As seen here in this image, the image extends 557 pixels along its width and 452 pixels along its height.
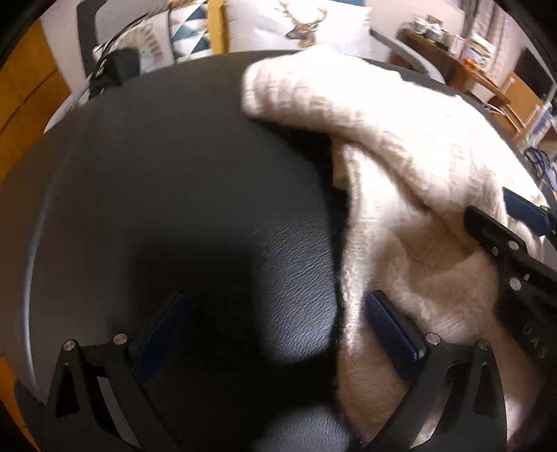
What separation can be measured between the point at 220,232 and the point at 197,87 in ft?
0.659

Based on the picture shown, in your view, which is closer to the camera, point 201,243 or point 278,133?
point 201,243

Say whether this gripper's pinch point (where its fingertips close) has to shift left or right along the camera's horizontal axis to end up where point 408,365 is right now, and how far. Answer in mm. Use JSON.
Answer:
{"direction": "right", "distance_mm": 50}

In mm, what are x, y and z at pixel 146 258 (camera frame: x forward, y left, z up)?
(138, 95, -19)

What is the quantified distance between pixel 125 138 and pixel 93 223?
0.104 metres

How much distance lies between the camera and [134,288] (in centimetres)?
13.0

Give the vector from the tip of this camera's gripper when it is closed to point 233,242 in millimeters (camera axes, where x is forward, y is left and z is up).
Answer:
(9, 27, 29)

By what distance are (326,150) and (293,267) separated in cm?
9.7

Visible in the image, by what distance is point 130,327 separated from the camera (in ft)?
0.388

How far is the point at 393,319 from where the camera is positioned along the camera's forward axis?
0.077m

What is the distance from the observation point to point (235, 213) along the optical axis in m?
0.146

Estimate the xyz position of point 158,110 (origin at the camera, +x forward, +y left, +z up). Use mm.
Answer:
(198, 137, 146)

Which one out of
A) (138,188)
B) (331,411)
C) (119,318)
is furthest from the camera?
(138,188)

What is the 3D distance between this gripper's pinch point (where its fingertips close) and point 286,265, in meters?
0.017

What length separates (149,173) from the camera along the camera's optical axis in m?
0.163

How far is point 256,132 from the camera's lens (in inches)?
6.75

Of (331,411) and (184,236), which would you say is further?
(184,236)

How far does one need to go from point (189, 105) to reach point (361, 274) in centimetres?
23.5

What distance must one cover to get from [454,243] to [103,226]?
0.865 feet

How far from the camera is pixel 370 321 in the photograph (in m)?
0.096

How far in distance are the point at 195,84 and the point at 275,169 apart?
183mm

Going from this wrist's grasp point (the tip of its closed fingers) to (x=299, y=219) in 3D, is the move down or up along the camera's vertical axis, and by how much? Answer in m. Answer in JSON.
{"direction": "up", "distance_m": 0.044}

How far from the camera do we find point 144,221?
0.148 metres

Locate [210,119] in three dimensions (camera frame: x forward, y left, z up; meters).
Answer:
(0.184, 0.063, 0.112)

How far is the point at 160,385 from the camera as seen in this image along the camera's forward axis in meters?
0.103

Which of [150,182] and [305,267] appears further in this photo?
[150,182]

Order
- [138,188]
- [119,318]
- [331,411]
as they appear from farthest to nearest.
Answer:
[138,188]
[119,318]
[331,411]
